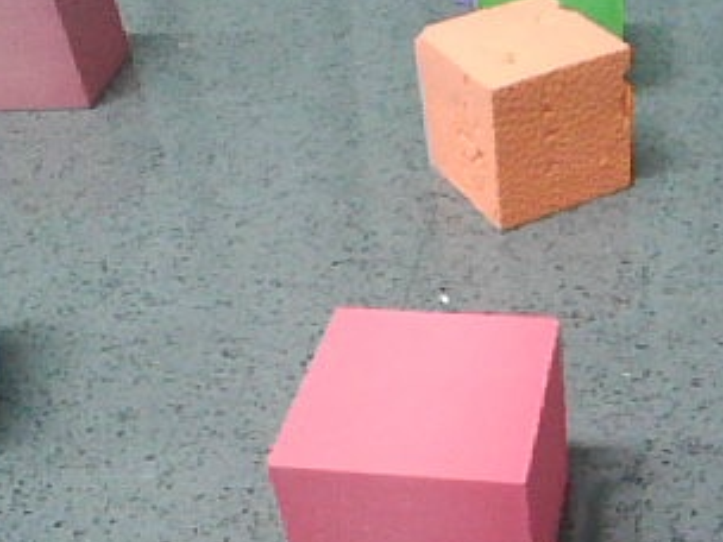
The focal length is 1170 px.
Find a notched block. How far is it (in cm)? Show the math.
Location: (522, 82)
Endpoints: (505, 6), (556, 209)
Size in the image = √((556 − 505)² + (209 − 6)²) = 209 px
Physical size ≈ 8.1 cm
Depth = focal length × physical size ÷ size in the image = 1170 × 8.1 ÷ 209 = 45.3 cm
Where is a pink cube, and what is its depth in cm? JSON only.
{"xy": [422, 450], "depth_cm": 27.3}
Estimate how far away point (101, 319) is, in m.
0.418
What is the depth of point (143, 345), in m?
0.406
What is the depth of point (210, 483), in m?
0.352
